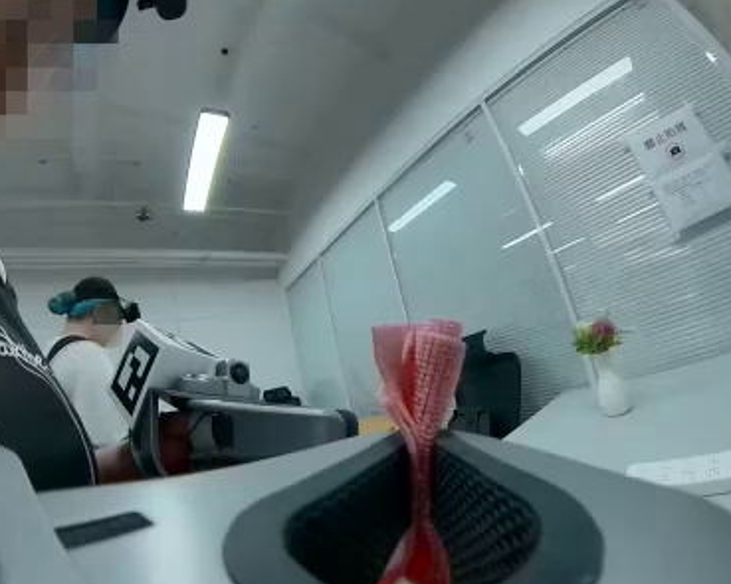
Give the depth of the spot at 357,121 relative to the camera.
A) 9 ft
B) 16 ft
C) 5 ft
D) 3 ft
A
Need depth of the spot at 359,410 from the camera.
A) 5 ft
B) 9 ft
B
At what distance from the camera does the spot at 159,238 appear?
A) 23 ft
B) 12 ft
B
